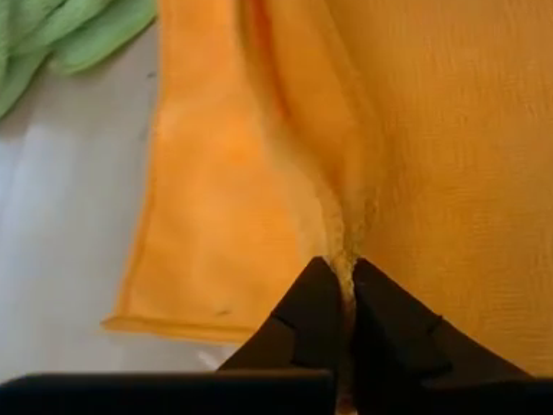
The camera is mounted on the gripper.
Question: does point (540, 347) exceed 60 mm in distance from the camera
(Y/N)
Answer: Y

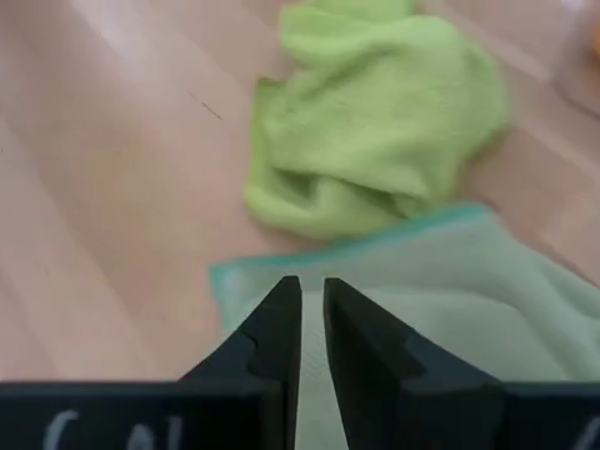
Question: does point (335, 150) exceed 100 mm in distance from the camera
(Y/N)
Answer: Y

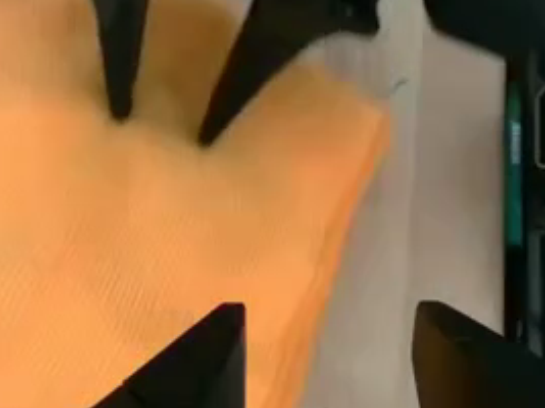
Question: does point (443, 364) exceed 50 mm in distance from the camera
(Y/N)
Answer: Y

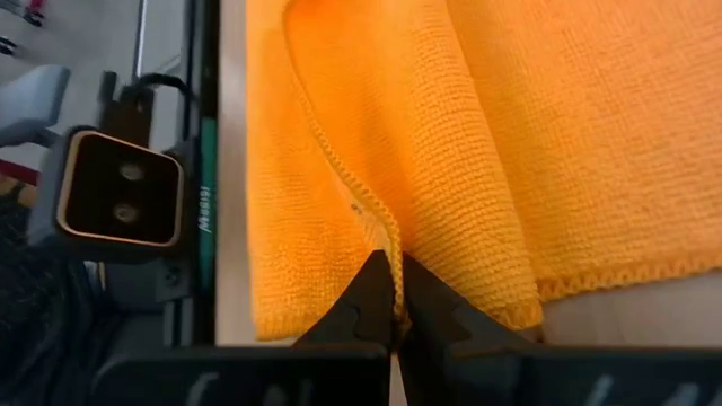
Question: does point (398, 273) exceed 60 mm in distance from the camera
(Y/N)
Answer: Y

